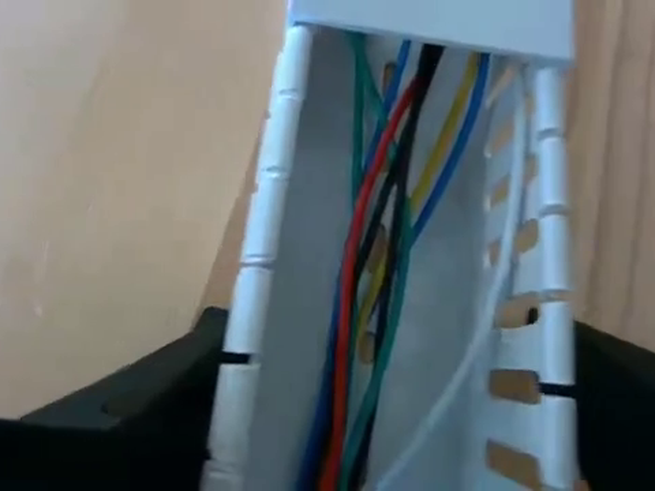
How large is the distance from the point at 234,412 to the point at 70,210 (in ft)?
0.326

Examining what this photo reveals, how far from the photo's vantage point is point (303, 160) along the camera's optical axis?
0.406 feet

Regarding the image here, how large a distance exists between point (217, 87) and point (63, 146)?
0.052 meters

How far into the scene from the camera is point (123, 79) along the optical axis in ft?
0.495

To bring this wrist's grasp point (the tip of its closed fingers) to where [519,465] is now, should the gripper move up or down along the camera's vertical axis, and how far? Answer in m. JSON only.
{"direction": "down", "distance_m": 0.026}

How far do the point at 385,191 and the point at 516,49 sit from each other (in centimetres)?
4.7

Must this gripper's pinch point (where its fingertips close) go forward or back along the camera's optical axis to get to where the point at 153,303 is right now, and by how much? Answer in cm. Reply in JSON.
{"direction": "forward", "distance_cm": 2.9}

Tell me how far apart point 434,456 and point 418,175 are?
3.10 inches

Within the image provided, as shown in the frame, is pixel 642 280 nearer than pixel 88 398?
No

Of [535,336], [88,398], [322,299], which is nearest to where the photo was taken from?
[88,398]

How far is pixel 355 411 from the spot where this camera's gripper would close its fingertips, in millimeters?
27

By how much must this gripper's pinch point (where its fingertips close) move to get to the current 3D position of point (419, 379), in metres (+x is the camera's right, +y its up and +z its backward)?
(0.010, -0.017, -0.013)

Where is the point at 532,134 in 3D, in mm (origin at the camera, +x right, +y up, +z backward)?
(47, 25, -98)

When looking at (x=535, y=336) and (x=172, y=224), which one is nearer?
(x=535, y=336)

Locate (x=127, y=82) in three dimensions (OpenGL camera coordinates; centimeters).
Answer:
(-6.7, 5.4, -15.1)

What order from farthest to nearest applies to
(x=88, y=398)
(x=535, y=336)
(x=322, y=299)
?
(x=322, y=299) → (x=535, y=336) → (x=88, y=398)

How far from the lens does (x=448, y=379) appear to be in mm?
121

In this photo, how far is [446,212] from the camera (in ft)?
0.428

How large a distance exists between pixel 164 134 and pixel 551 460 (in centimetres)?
14.0

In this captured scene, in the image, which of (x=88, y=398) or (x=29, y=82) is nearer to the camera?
(x=88, y=398)

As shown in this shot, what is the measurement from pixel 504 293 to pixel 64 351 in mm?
125

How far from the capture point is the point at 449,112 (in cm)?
13.0

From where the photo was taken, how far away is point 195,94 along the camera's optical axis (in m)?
0.152

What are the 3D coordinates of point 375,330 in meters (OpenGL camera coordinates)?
(0.013, -0.023, -0.121)

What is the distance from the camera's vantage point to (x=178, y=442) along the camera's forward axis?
70 mm

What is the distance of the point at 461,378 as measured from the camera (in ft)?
0.375

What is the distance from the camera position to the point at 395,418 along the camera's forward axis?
0.120 m
